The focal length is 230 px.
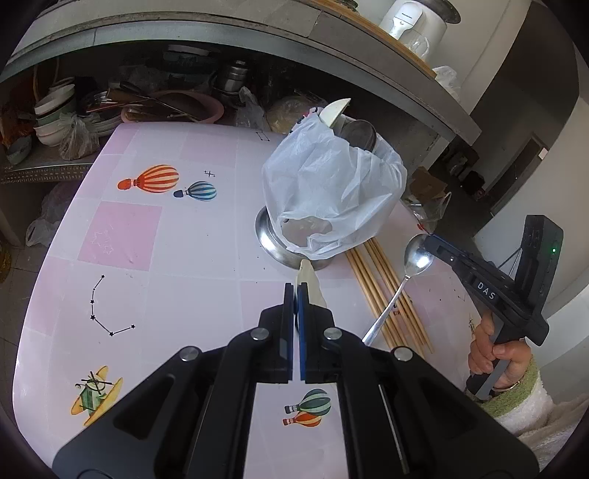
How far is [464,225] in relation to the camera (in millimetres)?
2228

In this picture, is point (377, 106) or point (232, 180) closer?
point (232, 180)

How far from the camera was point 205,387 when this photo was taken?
0.200 feet

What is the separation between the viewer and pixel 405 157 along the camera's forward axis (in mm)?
595

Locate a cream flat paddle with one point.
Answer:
[311, 282]

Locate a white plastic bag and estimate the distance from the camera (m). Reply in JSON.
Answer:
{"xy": [331, 195], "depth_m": 0.182}

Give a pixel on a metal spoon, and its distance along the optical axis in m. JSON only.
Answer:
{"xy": [418, 259], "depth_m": 0.248}

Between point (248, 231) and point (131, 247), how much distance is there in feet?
0.49

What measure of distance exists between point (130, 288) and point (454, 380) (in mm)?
478

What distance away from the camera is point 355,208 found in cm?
18.7

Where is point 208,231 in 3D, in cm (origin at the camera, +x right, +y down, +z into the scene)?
(-10.9, -0.3, 26.7)

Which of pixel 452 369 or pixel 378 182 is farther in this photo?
pixel 452 369

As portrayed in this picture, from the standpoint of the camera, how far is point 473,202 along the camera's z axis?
3.32 metres

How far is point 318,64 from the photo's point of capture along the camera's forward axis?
33.3 cm

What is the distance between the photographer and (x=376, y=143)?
239 mm

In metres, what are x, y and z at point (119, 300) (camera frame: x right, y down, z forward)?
(-0.176, 0.066, 0.168)

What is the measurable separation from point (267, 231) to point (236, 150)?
19.2 centimetres

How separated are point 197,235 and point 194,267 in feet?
0.15

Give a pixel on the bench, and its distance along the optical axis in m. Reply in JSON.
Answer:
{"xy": [184, 265], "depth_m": 0.226}

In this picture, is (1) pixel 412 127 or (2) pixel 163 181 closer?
(2) pixel 163 181

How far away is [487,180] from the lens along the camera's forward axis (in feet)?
10.49
